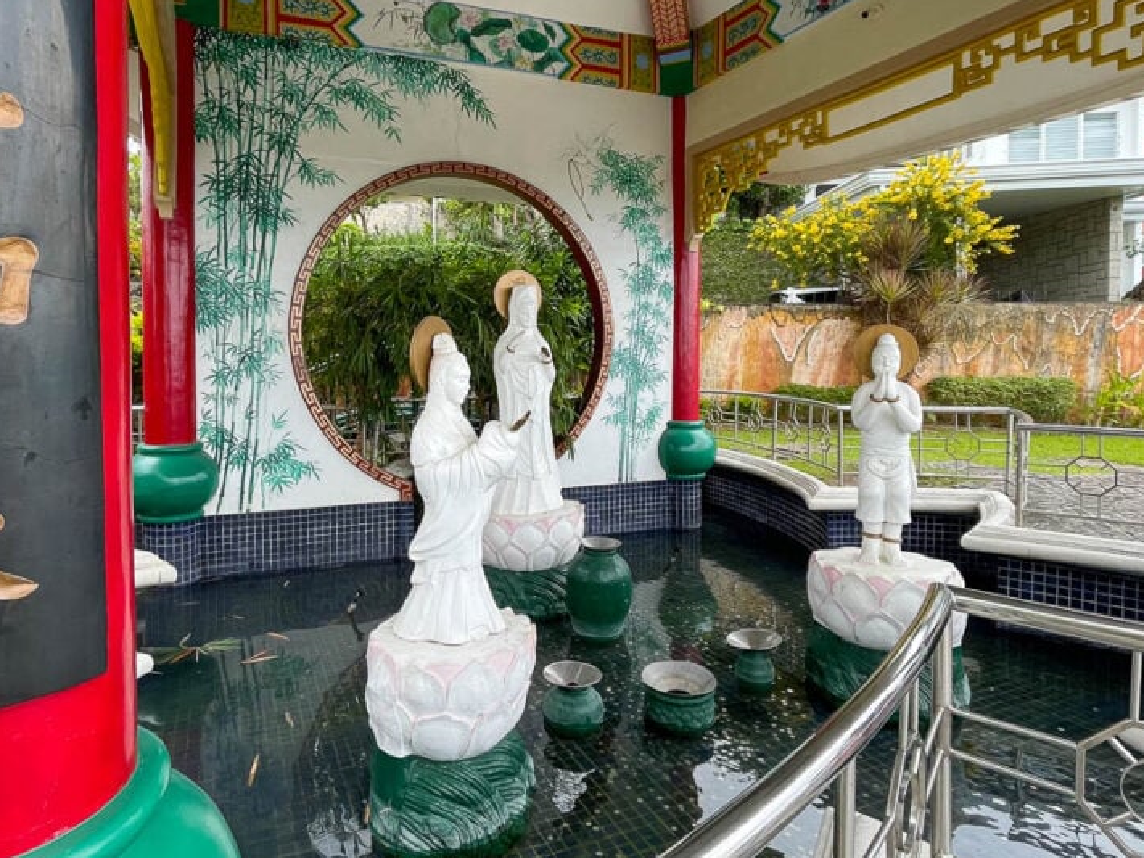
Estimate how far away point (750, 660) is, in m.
3.615
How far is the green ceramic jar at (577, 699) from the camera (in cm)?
327.1
